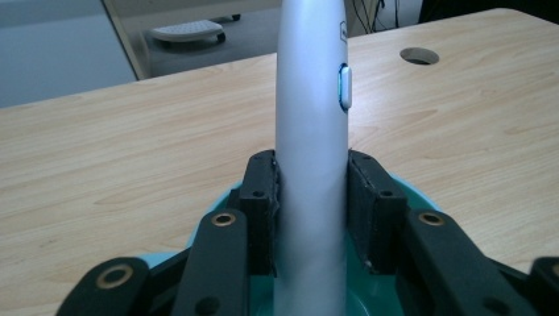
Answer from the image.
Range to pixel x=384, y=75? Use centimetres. approximately 34.3 centimetres
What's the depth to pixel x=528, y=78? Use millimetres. approximately 330 millimetres
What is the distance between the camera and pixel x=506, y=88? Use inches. approximately 12.5 inches
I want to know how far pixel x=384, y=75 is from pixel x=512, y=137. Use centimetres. approximately 14.5 centimetres
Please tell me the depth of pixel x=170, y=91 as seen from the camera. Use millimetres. approximately 335 millimetres
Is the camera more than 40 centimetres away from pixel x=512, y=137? no
